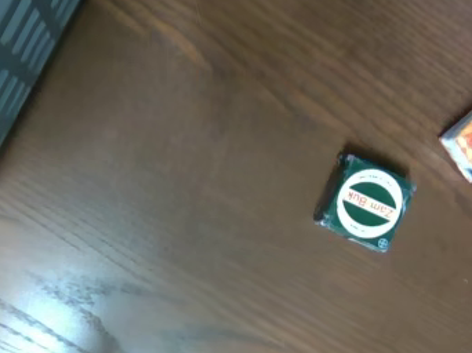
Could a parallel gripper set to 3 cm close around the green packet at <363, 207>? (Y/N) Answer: N.
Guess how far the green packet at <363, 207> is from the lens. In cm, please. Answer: 36.2 cm.
